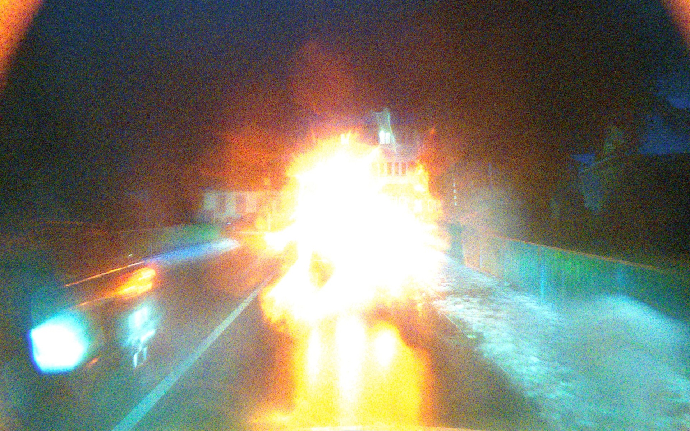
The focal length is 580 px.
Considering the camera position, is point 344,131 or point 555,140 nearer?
point 555,140

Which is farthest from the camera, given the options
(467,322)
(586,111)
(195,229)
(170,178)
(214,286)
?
(170,178)

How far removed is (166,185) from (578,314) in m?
72.8

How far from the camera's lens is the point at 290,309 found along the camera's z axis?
942cm

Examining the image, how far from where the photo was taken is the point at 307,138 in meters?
62.3

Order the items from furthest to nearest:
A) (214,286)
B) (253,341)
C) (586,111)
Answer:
(586,111), (214,286), (253,341)

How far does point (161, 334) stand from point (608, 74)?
64.3 feet

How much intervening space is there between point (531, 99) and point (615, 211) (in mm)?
5320

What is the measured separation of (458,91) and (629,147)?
7359 mm

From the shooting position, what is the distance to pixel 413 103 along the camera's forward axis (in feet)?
83.6

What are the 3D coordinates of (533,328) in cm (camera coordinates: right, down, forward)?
(236, 143, 750)

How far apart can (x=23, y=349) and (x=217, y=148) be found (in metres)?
78.4

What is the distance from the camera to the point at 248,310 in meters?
9.28

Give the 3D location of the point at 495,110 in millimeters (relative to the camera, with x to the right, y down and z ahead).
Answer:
(5377, -3601, 21529)

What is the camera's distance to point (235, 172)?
79170 mm

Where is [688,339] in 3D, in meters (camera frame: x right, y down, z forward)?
(3.15, 1.13, 5.41)

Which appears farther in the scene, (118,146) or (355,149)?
(355,149)

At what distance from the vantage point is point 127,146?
108ft

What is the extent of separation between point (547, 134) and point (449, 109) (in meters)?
4.06

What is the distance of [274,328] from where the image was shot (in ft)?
25.6

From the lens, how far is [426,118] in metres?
22.3

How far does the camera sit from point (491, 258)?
13484 mm

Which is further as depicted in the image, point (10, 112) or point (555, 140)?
point (10, 112)
